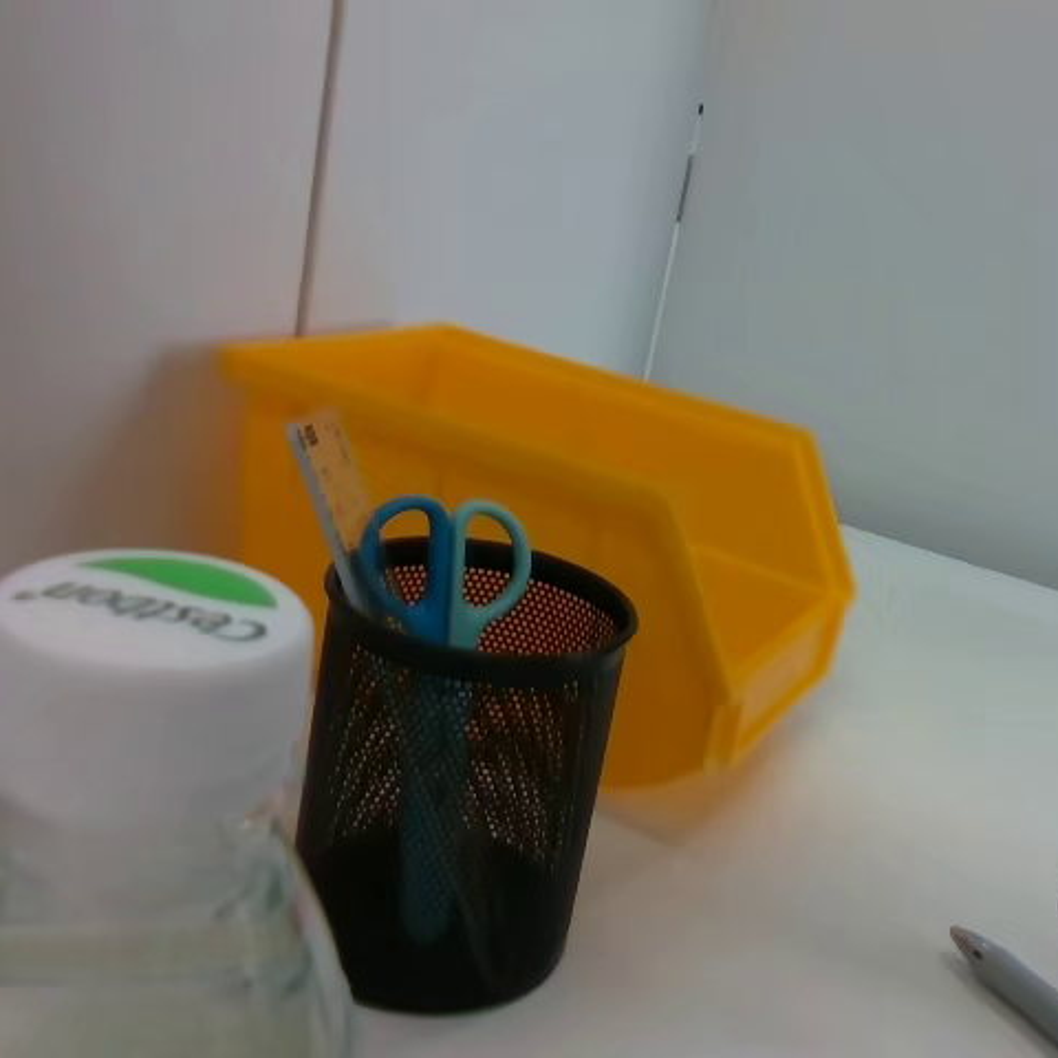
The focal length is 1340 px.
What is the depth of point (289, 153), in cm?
51.3
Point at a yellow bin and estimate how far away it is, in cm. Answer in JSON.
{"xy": [657, 552], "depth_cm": 43.4}
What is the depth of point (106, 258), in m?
0.445
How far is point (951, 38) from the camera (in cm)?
83.3
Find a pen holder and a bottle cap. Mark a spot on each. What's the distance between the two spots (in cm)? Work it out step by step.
Pen holder: pixel (457, 816), depth ≈ 33.5 cm
Bottle cap: pixel (135, 642), depth ≈ 13.4 cm
Offset across the image ≈ 6.0 cm
Depth offset = 33.5 - 13.4 = 20.1 cm
Distance = √(offset across the image² + depth offset²) = √(6.0² + 20.1²) = 21.0 cm
